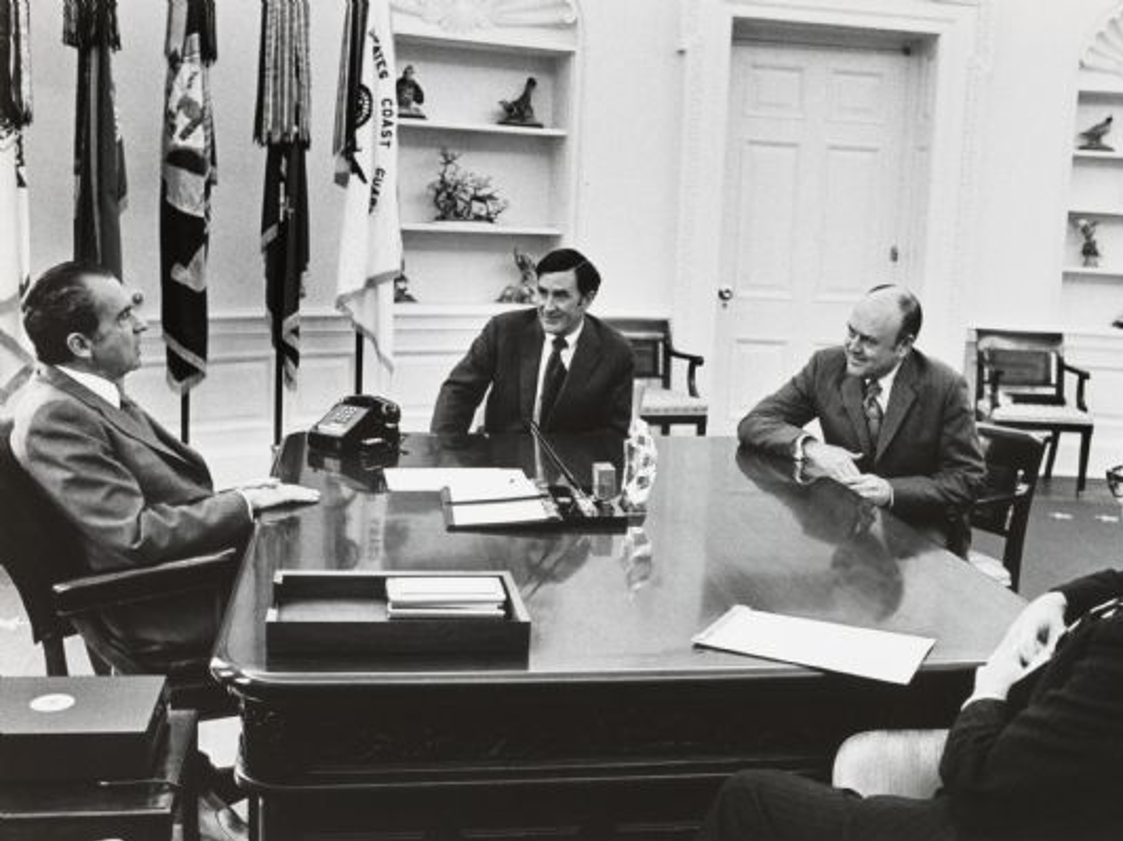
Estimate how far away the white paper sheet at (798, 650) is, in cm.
203.7
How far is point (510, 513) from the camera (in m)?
2.777
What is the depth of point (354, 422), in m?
3.637
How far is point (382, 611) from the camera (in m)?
1.903
